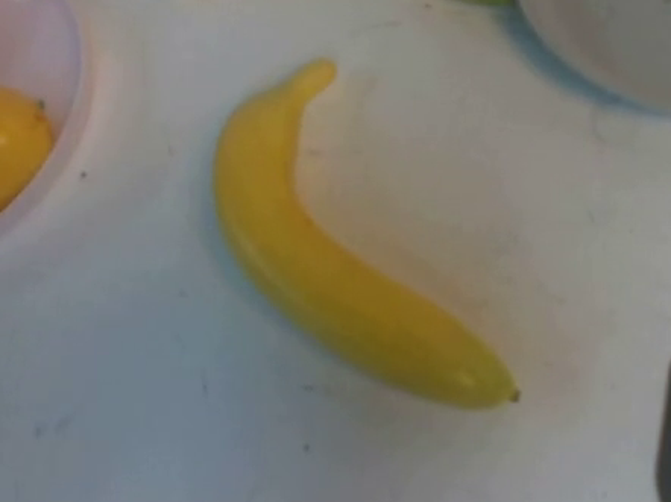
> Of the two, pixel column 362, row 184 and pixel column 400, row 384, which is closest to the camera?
pixel column 400, row 384
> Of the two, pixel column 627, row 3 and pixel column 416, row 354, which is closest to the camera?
pixel column 416, row 354
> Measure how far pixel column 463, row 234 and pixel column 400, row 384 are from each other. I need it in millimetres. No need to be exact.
72mm
